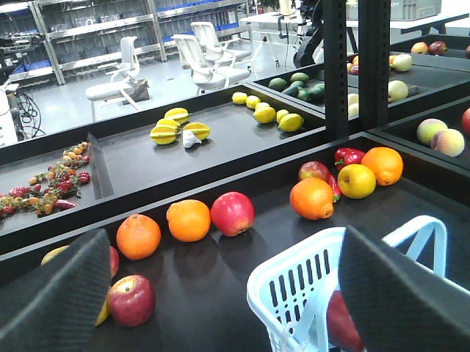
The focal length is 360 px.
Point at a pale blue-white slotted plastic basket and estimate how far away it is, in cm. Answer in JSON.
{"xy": [291, 287], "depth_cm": 53.2}
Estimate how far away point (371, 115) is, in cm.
104.6
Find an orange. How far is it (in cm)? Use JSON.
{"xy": [139, 234], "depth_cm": 74.0}
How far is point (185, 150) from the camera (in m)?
1.261
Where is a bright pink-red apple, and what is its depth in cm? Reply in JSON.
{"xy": [232, 210], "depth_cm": 75.4}
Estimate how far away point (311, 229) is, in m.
0.775
